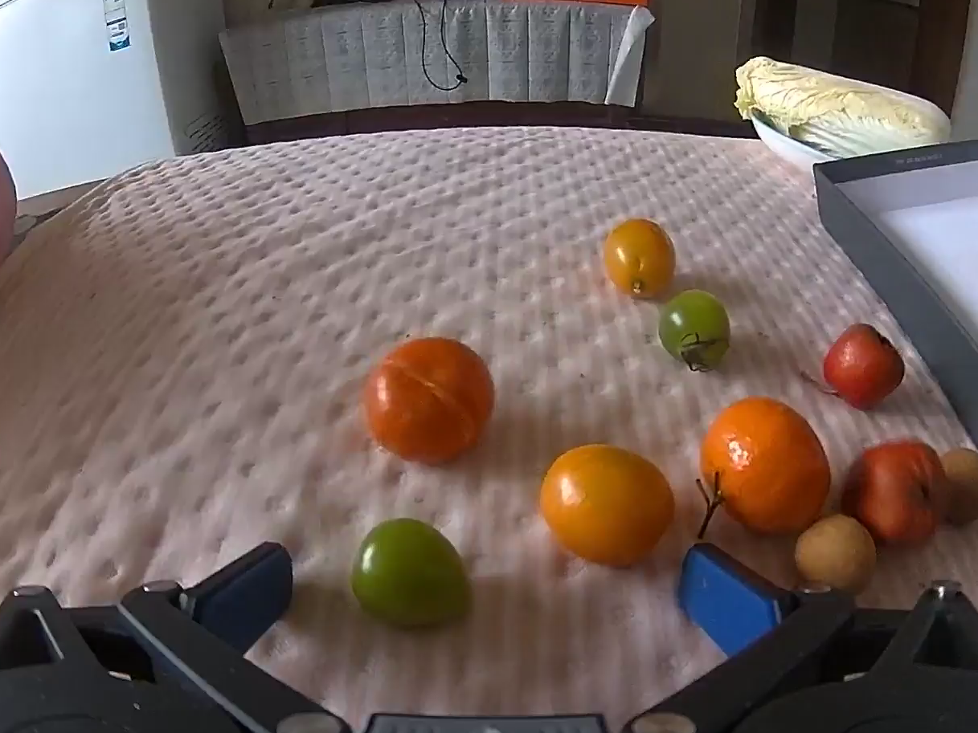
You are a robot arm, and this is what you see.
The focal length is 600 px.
To place the cabbage at the green fruit at pixel (410,582), the robot would have to move it horizontally to the left in the image.
In this photo, the way the yellow fruit at pixel (607,506) must go, left or right, to reach the cabbage is right.
Along the image's vertical axis, the yellow fruit at pixel (607,506) is displaced from the cabbage in this direction: down.
